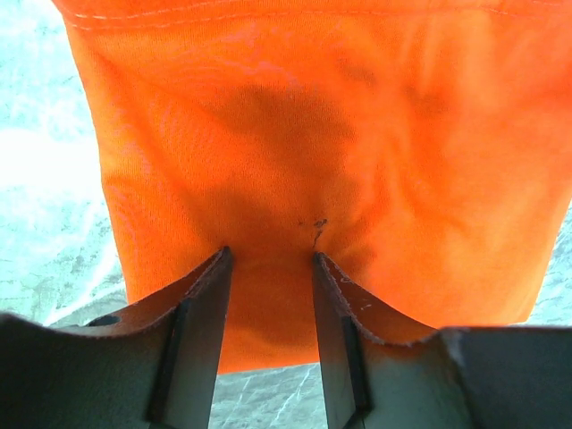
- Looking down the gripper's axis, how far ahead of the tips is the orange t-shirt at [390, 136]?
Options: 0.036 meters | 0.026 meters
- 0.036 meters
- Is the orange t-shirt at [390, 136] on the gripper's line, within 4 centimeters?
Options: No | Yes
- No
